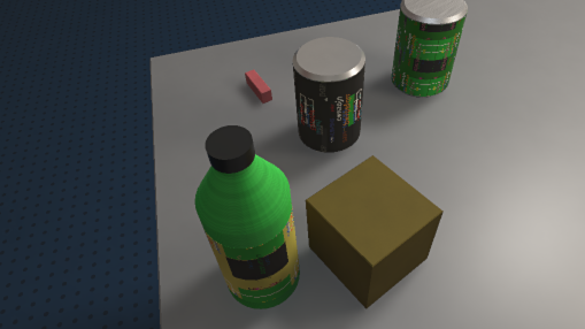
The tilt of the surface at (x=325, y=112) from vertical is 0°.
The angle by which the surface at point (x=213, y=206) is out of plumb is 31°.
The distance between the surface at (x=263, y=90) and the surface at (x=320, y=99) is 14 cm.
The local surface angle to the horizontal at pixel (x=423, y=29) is 90°.
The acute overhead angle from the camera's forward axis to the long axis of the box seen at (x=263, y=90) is 24°.
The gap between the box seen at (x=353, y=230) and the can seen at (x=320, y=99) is 8 cm.
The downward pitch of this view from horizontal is 49°.
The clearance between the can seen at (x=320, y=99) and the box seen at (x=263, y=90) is 6 cm.
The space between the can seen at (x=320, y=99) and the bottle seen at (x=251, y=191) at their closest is 12 cm.
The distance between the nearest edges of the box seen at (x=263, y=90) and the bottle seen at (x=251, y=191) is 21 cm.
